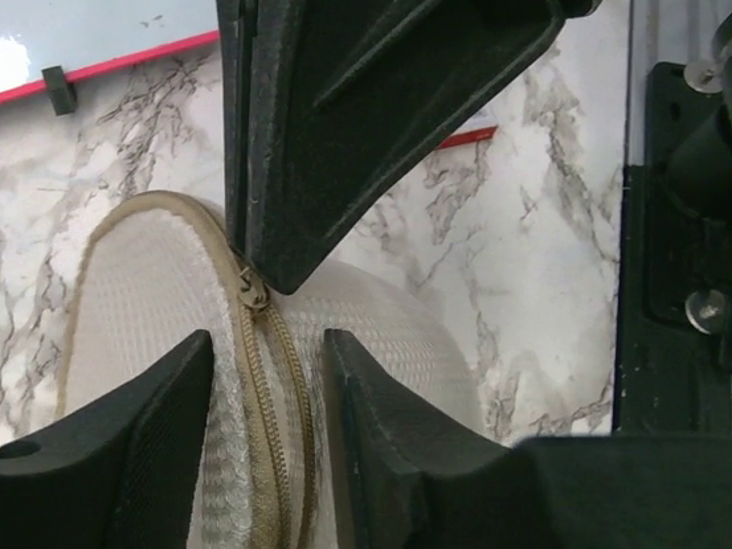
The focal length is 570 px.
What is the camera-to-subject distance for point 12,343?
12.69 inches

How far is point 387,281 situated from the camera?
0.362 metres

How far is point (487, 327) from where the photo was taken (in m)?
0.358

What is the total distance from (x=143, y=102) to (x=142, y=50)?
0.037m

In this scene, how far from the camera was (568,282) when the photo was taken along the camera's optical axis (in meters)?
0.375

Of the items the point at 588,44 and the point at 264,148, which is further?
the point at 588,44

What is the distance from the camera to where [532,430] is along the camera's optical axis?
0.338 m

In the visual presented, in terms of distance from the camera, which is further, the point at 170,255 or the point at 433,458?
the point at 170,255

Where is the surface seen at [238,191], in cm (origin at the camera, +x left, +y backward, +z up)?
(2.6, -11.5, 1.7)

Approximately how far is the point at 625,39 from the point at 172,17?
13.22 inches

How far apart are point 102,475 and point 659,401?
35.4 centimetres

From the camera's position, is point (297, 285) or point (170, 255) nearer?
point (297, 285)

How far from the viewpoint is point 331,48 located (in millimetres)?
106

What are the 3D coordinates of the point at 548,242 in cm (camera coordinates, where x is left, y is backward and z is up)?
(-11.5, -38.4, 2.0)

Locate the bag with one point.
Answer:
(138, 291)

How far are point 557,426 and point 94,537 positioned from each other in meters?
0.316

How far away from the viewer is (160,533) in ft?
0.291

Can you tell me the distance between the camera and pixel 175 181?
0.374 metres
